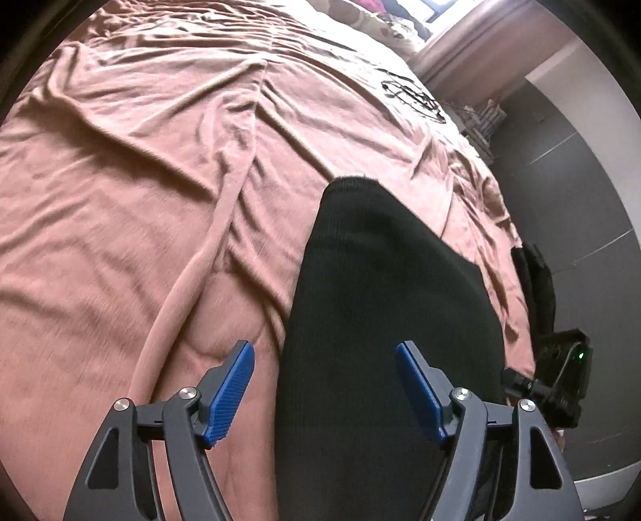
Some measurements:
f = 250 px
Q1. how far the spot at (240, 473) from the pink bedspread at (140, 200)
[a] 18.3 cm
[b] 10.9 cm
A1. [a]

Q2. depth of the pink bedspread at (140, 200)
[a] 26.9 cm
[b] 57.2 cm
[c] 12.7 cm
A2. [c]

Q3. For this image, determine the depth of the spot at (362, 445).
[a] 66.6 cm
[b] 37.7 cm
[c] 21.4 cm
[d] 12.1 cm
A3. [d]

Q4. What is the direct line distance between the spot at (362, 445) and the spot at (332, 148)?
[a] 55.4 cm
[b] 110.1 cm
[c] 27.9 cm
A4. [c]

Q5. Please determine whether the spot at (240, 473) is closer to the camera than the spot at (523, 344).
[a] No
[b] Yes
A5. [b]

